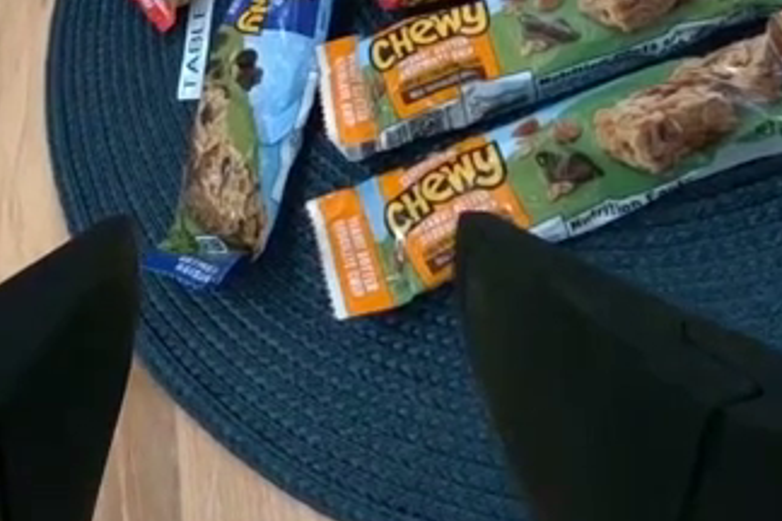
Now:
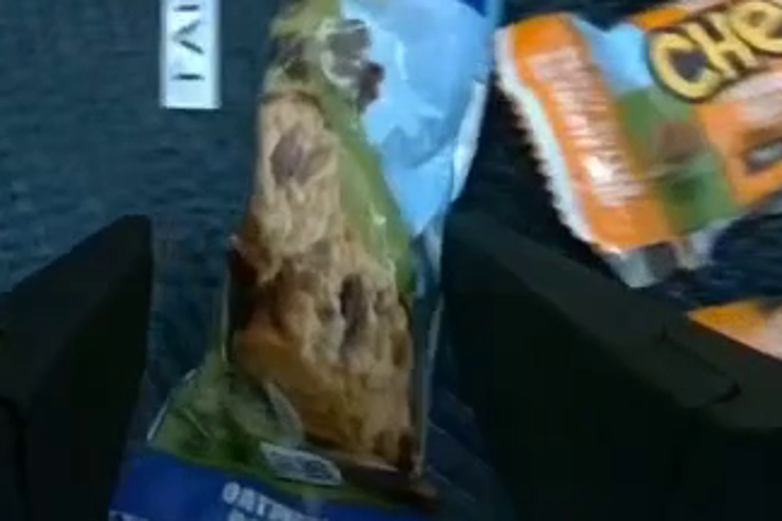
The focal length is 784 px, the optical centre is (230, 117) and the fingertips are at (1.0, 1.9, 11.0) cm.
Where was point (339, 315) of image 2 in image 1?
[219, 174]
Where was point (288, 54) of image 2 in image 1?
[214, 68]
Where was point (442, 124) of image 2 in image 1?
[290, 93]
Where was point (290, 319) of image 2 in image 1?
[202, 179]
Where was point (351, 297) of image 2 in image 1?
[225, 166]
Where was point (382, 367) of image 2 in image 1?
[234, 193]
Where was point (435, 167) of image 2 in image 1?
[288, 113]
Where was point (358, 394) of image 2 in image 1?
[224, 205]
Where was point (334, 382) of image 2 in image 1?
[215, 201]
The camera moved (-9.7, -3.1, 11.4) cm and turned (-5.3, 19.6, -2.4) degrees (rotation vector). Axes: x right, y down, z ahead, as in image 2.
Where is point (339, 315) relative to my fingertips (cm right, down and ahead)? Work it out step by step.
In image 1: (219, 174)
Lens distortion: small
With the camera's turn undone = (219, 174) rotated by (5.3, -19.6, 2.4) degrees = (-62, 96)
Disparity in x = -62 - 339 = -401 px
Pixels from centre = -62 - 230 = -292 px
Depth = (focal length × move right - pixels from centre × move ahead) / disparity = (784 × (-9.7) - (-292) × 11.4) / (-401) = (-7604.8 - (-3328.8)) / (-401) = -4276 / (-401) = 10.7 cm
Right of the camera = (x - centre x) × depth / focal length = (339 - 230) × 10.7 / 784 = 1.5 cm
Down from the camera = (y - centre y) × depth / focal length = (315 - 117) × 10.7 / 784 = 2.7 cm
From the fingertips = (right, down, depth) - fingertips = (1.5, 2.7, 10.7) - (1.0, 1.9, 11.0) = (0.5, 0.8, -0.3) cm
Between the fingers? yes
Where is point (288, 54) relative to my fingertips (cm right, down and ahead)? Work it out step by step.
In image 1: (214, 68)
Lens distortion: small
With the camera's turn undone = (214, 68) rotated by (5.3, -19.6, 2.4) degrees = (-65, -19)
Disparity in x = -65 - 288 = -353 px
Pixels from centre = -65 - 230 = -295 px
Depth = (focal length × move right - pixels from centre × move ahead) / disparity = (784 × (-9.7) - (-295) × 11.4) / (-353) = (-7604.8 - (-3363)) / (-353) = -4241.8 / (-353) = 12.0 cm
Right of the camera = (x - centre x) × depth / focal length = (288 - 230) × 12.0 / 784 = 0.9 cm
Down from the camera = (y - centre y) × depth / focal length = (54 - 117) × 12.0 / 784 = -1.0 cm
From the fingertips = (right, down, depth) - fingertips = (0.9, -1.0, 12.0) - (1.0, 1.9, 11.0) = (-0.1, -2.9, 1.0) cm
Between the fingers? no
